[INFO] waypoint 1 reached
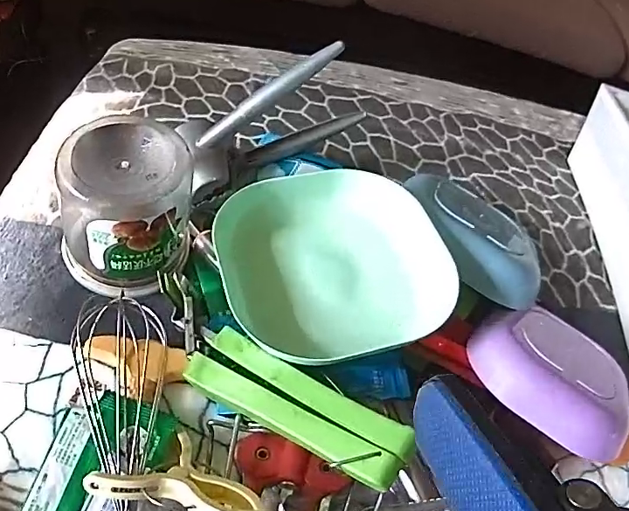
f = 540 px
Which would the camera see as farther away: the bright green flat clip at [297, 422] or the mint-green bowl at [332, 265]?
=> the mint-green bowl
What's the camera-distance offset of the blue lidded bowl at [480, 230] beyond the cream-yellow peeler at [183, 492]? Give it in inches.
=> 5.1 inches
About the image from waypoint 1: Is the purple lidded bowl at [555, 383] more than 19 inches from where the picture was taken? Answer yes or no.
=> no
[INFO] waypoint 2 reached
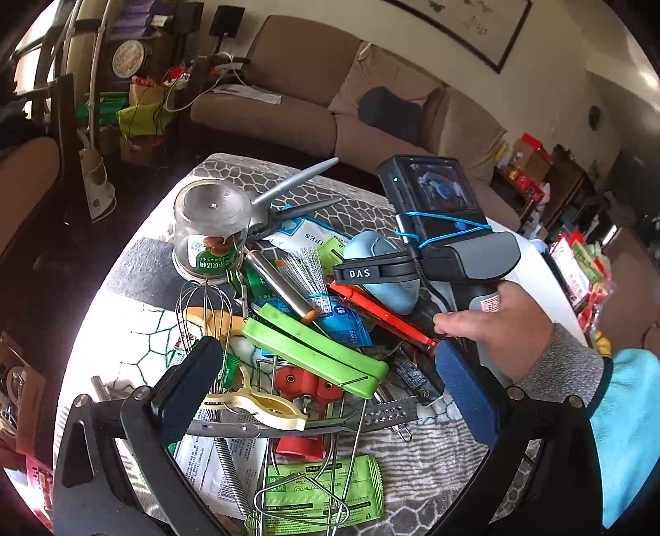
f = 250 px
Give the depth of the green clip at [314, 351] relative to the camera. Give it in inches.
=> 7.8 inches
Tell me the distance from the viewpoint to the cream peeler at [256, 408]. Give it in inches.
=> 6.1 inches
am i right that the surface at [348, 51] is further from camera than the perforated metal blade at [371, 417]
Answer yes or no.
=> yes
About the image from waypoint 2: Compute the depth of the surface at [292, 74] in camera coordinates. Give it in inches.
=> 43.6 inches
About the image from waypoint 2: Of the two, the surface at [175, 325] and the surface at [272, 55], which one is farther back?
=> the surface at [272, 55]
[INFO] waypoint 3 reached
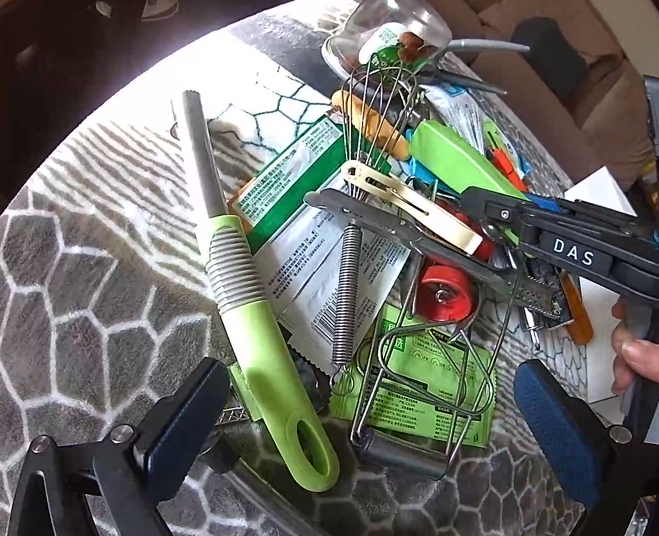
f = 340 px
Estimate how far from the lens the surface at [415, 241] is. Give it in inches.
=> 6.9 inches
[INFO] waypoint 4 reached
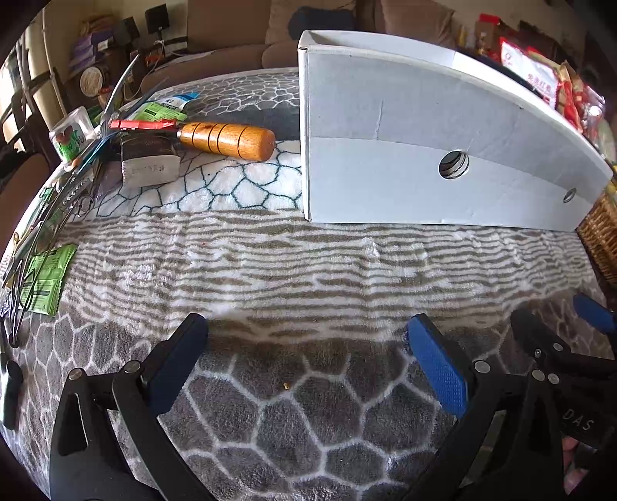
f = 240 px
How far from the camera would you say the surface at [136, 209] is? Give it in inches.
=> 6.3 inches
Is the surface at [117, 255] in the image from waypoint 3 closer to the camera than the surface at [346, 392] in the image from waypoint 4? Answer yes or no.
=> no
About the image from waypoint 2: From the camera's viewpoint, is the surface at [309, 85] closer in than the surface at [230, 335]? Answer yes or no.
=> no
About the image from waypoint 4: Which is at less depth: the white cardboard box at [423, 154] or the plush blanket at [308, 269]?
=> the white cardboard box
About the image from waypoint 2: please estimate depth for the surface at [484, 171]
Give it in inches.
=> 56.7 inches
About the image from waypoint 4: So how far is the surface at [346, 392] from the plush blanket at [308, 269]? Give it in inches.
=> 2.6 inches
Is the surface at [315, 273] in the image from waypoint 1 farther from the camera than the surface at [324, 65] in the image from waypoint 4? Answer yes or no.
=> yes
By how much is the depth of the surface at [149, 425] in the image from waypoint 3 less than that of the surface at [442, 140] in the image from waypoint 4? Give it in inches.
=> 0.8 inches
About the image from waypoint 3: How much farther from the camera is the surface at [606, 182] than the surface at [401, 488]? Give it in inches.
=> 10.4 inches
